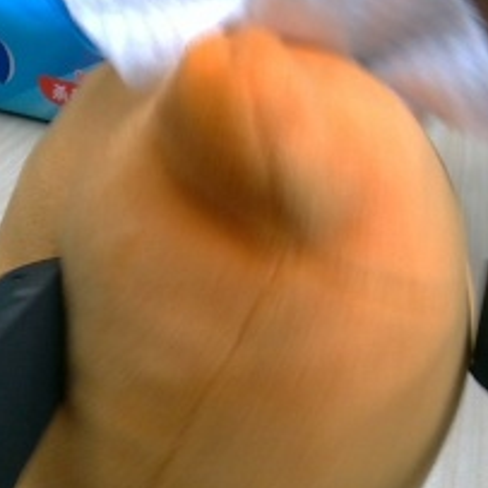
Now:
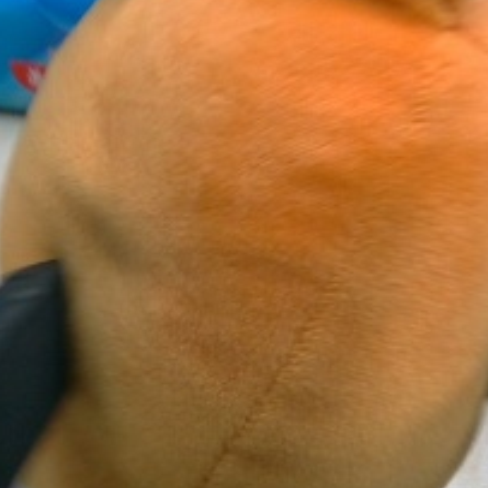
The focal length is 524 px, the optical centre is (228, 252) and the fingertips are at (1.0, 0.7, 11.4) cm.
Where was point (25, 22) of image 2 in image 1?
[58, 43]
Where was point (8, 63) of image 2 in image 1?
[36, 77]
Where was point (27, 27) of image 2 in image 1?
[59, 48]
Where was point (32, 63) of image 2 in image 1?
[59, 80]
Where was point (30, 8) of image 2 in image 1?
[65, 31]
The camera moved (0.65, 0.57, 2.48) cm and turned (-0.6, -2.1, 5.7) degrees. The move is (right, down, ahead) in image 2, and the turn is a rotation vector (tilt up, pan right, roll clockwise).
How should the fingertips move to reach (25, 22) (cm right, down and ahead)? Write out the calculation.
Match in image 1: (58, 43)
Lens distortion: small
With the camera's turn undone = (58, 43) rotated by (0.6, 2.1, -5.7) degrees = (58, 56)
Parallax in y = 56 − 22 = 34 px
Pixels from centre = 56 − 252 = -196 px
Depth = (focal length × move down − pixels from centre × move ahead) ÷ parallax = (524 × 0.57 − (-196) × 2.48) ÷ 34 = (298.68 − (-486.08)) ÷ 34 = 784.76 ÷ 34 = 23.1 cm
Right of the camera = (x − centre x) × depth ÷ focal length = (25 − 228) × 23.1 ÷ 524 = -8.9 cm
Down from the camera = (y − centre y) × depth ÷ focal length = (22 − 252) × 23.1 ÷ 524 = -10.1 cm
From the fingertips = (right, down, depth) − fingertips = (-8.9, -10.1, 23.1) − (1.0, 0.7, 11.4) = (-9.9, -10.8, 11.7) cm
If I closed now, would that point be between the fingertips? no
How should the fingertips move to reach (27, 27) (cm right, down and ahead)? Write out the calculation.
Match in image 1: (59, 48)
Lens distortion: small
With the camera's turn undone = (59, 48) rotated by (0.6, 2.1, -5.7) degrees = (60, 61)
Parallax in y = 61 − 27 = 34 px
Pixels from centre = 61 − 252 = -191 px
Depth = (focal length × move down − pixels from centre × move ahead) ÷ parallax = (524 × 0.57 − (-191) × 2.48) ÷ 34 = (298.68 − (-473.68)) ÷ 34 = 772.36 ÷ 34 = 22.7 cm
Right of the camera = (x − centre x) × depth ÷ focal length = (27 − 228) × 22.7 ÷ 524 = -8.7 cm
Down from the camera = (y − centre y) × depth ÷ focal length = (27 − 252) × 22.7 ÷ 524 = -9.7 cm
From the fingertips = (right, down, depth) − fingertips = (-8.7, -9.7, 22.7) − (1.0, 0.7, 11.4) = (-9.7, -10.4, 11.3) cm
If I closed now, would that point be between the fingertips? no
